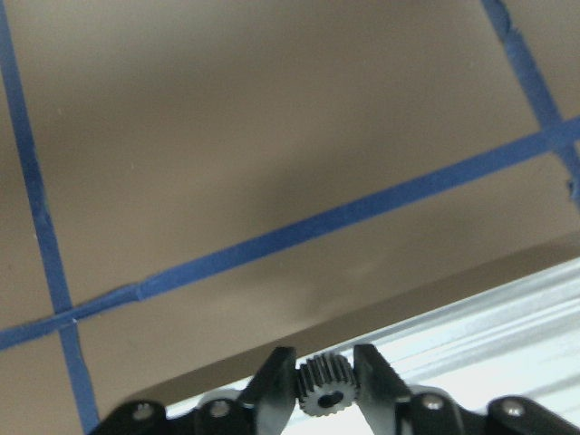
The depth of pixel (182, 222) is 204 mm.
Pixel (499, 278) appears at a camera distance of 177 mm.
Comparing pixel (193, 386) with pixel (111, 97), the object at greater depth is pixel (111, 97).
